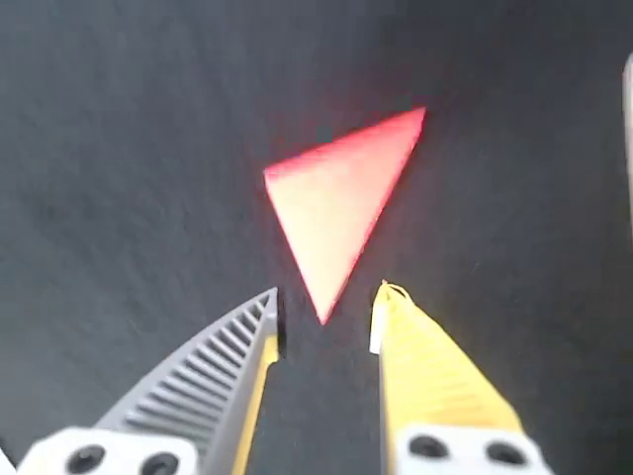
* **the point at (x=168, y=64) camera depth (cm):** 18
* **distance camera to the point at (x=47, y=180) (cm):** 20
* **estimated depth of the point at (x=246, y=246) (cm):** 20
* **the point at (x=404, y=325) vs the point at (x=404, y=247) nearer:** point at (x=404, y=325)
